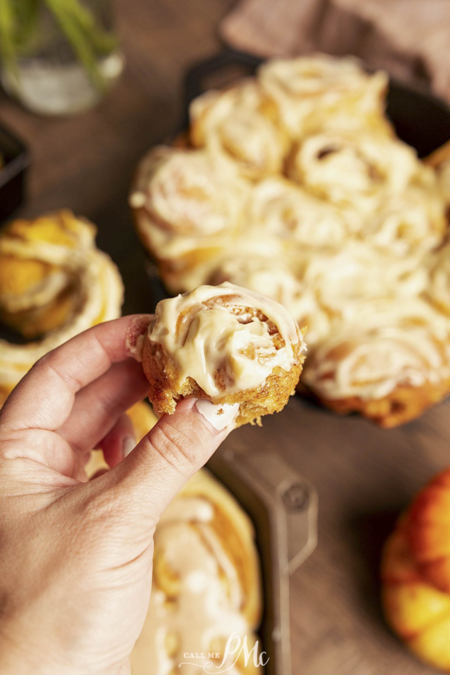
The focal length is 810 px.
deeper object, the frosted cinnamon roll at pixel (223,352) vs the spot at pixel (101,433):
The spot at pixel (101,433)
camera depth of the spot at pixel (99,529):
24.3cm
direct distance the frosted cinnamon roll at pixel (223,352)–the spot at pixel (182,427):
2.8cm
